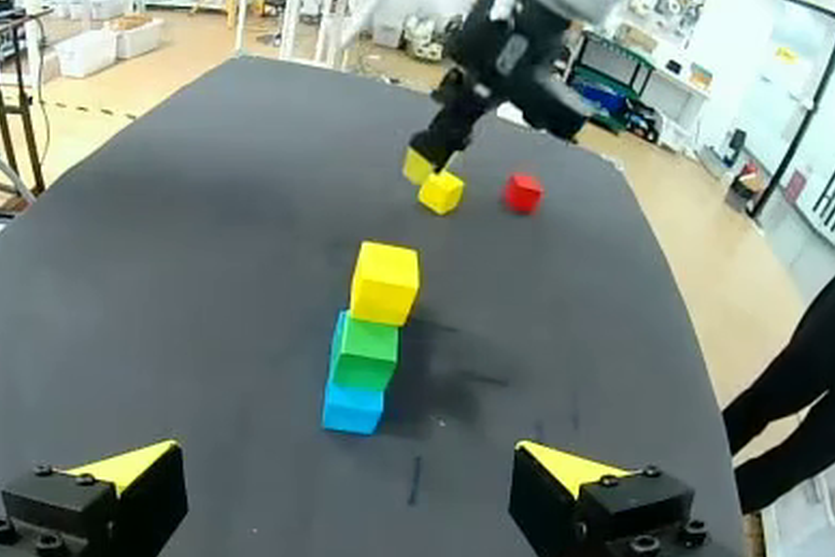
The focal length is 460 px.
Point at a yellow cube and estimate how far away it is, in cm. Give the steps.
Position in the image: (386, 267)
Opposite edges: (379, 320), (391, 246)
Size in the image = √((391 - 379)² + (320 - 246)²) = 75 px
Actual size ≈ 4.0 cm
Depth = focal length × actual size / size in the image = 460 × 4.0 / 75 = 24.5 cm
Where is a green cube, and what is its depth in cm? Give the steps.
Position in the image: (362, 347)
Opposite edges: (356, 388), (371, 322)
Size in the image = √((371 - 356)² + (388 - 322)²) = 68 px
Actual size ≈ 3.6 cm
Depth = focal length × actual size / size in the image = 460 × 3.6 / 68 = 24.4 cm
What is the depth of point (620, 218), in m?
0.52
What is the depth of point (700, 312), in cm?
165.1
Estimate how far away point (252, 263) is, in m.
0.34
